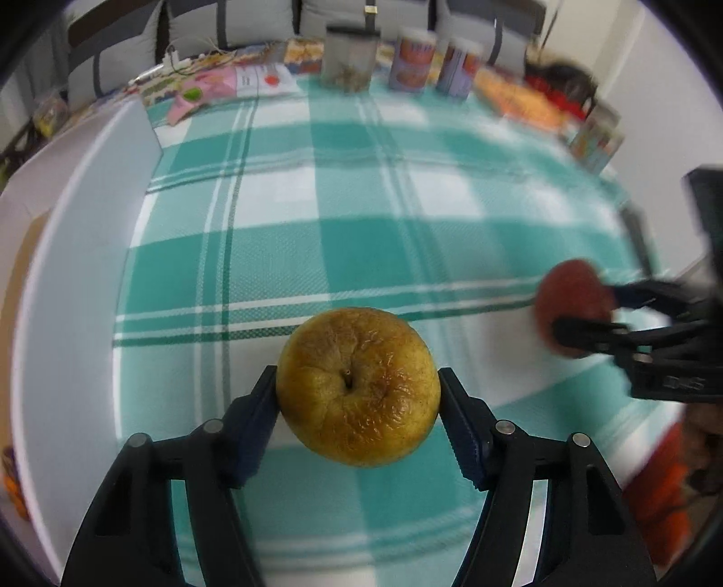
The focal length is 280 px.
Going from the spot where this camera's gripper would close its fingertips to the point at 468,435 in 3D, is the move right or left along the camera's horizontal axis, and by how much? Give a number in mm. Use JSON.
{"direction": "right", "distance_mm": 34}

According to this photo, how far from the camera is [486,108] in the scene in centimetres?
40.7

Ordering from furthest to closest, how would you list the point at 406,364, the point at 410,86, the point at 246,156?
1. the point at 410,86
2. the point at 246,156
3. the point at 406,364

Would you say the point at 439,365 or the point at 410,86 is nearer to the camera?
the point at 439,365

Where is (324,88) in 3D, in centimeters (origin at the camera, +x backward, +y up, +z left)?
(-35.7, 34.3, 5.4)

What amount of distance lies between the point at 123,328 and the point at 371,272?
21.7 cm

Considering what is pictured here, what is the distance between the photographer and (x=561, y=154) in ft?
1.259

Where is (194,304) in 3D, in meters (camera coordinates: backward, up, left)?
(-0.190, -0.004, 0.127)

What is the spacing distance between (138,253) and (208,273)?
0.090 m

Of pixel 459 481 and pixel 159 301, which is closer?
pixel 459 481

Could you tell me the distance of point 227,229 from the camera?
222 mm

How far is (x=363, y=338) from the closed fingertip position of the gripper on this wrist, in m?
0.041

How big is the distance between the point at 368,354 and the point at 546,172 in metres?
0.438

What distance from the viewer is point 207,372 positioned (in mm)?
170

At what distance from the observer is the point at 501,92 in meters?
0.406

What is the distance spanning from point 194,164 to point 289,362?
294 millimetres

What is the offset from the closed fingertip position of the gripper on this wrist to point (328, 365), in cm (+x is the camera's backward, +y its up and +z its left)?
(3.9, 1.2, 1.0)

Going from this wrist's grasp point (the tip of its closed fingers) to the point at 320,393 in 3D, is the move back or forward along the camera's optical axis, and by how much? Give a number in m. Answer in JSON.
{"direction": "back", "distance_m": 0.042}

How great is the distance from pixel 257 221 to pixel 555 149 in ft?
1.801

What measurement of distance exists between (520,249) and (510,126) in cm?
32.2

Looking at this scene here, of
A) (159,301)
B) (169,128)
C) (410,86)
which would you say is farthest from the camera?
(410,86)

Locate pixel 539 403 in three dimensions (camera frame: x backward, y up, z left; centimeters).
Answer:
(-18.4, -8.7, -15.0)

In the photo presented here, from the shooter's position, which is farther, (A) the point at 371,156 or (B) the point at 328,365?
(A) the point at 371,156

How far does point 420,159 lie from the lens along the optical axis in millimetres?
290

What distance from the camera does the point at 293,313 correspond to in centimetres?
19.7

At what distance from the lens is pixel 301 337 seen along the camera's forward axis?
0.324 ft

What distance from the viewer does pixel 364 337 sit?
9.5 centimetres
